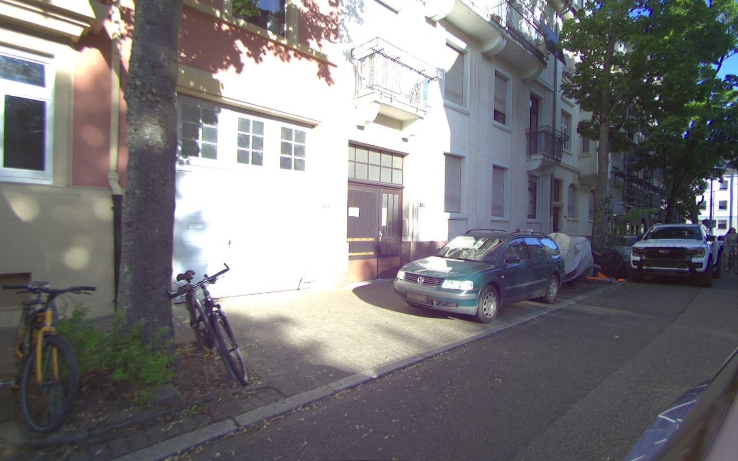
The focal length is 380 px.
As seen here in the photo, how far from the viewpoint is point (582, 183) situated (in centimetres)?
2059

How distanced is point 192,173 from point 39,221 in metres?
2.34

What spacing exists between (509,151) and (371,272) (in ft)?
26.6

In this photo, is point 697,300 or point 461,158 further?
point 461,158

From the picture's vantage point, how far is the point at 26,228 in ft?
16.5

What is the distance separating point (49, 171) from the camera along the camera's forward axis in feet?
17.6

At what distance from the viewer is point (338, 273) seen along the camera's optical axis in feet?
28.6

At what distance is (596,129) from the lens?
15602mm

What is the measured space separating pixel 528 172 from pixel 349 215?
31.8 ft

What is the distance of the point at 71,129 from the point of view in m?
5.35

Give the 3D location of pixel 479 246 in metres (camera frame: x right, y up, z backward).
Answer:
(2.28, -0.39, -7.52)

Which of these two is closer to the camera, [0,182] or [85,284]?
[85,284]

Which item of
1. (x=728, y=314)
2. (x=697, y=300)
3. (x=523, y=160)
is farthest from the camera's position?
(x=523, y=160)

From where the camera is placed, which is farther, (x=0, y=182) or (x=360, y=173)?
(x=360, y=173)

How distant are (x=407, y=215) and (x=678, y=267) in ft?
25.9

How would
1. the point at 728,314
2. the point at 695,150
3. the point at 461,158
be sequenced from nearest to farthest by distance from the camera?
the point at 728,314, the point at 461,158, the point at 695,150

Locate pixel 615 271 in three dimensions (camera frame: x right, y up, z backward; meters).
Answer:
(8.11, -1.40, -12.29)

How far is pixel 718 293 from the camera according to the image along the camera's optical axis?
370 inches

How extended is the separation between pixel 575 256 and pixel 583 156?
13089 mm

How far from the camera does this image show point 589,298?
8.70 m

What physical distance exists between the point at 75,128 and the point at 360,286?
5.87 meters

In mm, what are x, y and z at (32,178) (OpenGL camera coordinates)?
(-4562, 623, -5244)

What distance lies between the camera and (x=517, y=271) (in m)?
6.84
